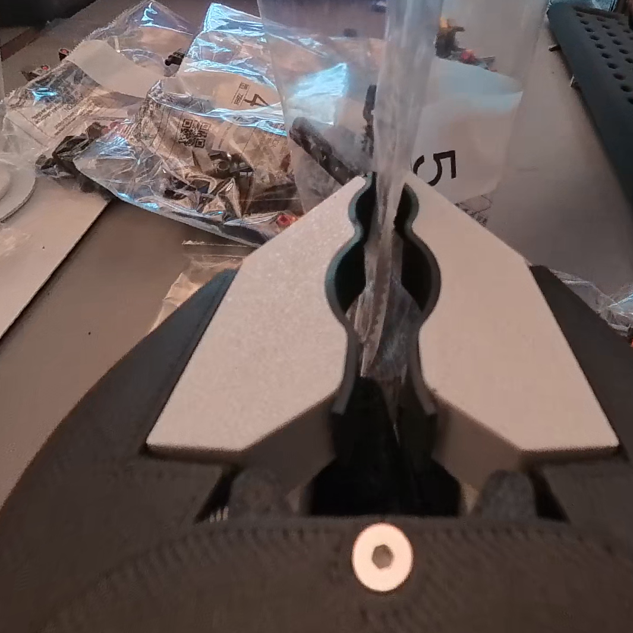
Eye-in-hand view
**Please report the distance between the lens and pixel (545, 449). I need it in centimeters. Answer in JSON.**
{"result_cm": 6.4}

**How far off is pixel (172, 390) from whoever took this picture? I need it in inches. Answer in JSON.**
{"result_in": 3.1}

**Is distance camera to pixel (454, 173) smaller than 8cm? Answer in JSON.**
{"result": false}

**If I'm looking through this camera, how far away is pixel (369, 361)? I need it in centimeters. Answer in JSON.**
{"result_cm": 16.5}

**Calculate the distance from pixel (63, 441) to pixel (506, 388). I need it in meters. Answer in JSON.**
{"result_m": 0.061}

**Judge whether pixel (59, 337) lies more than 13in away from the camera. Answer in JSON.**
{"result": false}

